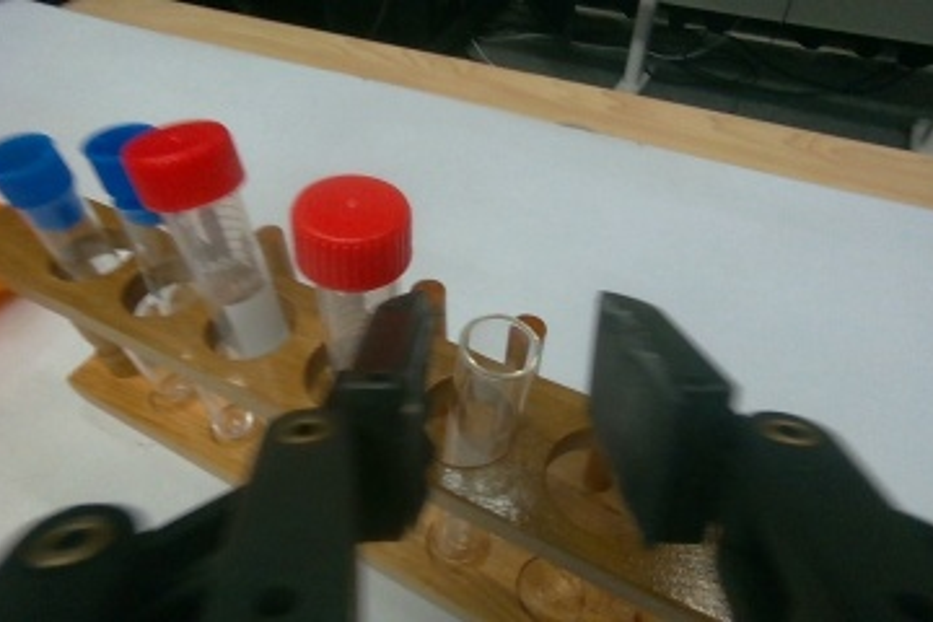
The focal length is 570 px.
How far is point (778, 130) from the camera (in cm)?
38.9
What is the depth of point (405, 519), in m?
0.08
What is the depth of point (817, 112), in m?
1.56
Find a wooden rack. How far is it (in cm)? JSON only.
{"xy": [522, 498], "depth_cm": 11.1}
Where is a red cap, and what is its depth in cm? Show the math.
Position in the image: (351, 211)
Edge pixels: (294, 234), (408, 234)
Size in pixels = 408 − 294 = 114 px
True size ≈ 1.9 cm
Distance = focal length × true size ÷ size in pixels = 570 × 1.9 ÷ 114 = 9.5 cm
